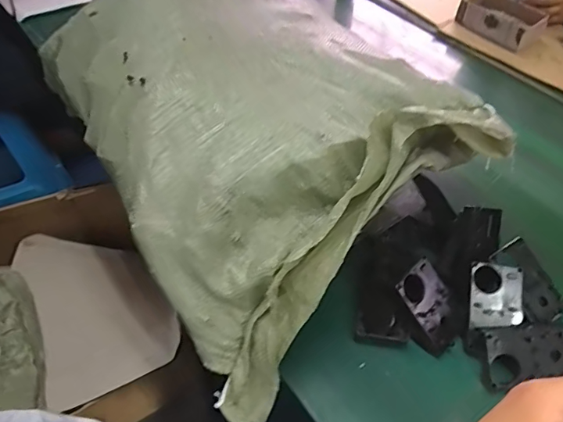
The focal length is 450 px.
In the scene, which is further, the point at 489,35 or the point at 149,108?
the point at 489,35

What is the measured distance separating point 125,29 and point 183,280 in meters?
0.385

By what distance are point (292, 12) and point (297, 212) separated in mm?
337

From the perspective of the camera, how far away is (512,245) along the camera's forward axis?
0.552 meters

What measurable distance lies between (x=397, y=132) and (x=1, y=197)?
154.6cm

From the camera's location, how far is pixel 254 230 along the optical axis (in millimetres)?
493

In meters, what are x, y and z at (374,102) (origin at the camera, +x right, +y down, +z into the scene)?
(0.115, -0.135, 0.548)

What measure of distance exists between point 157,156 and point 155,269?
0.384ft

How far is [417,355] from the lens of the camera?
521 mm

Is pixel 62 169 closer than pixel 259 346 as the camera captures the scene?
No

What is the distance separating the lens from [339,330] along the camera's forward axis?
52.7cm

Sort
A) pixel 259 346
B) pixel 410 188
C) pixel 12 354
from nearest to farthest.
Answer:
pixel 259 346 → pixel 410 188 → pixel 12 354

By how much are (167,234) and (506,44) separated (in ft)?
3.016

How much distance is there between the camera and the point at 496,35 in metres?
1.009

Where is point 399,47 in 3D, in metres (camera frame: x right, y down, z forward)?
(0.297, -0.415, 1.099)

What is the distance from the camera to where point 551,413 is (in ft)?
0.783

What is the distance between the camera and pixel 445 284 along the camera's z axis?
0.527m

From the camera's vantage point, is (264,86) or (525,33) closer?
(264,86)

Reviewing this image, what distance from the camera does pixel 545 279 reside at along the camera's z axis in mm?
541

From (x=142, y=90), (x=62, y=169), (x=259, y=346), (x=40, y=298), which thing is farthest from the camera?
(x=62, y=169)

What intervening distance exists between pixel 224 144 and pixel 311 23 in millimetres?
269

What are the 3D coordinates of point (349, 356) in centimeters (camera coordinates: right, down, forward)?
(7.7, 16.5, 51.9)

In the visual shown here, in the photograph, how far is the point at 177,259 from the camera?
472mm
